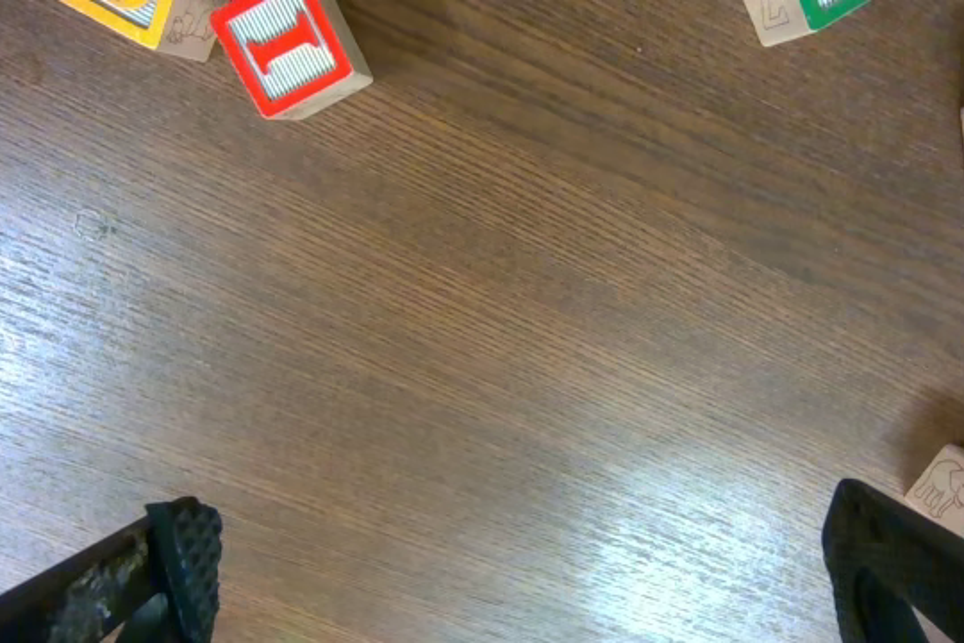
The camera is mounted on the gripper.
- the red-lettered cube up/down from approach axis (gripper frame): 0.07 metres up
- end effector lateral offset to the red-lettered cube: 0.06 metres to the left
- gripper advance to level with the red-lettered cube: 0.10 metres
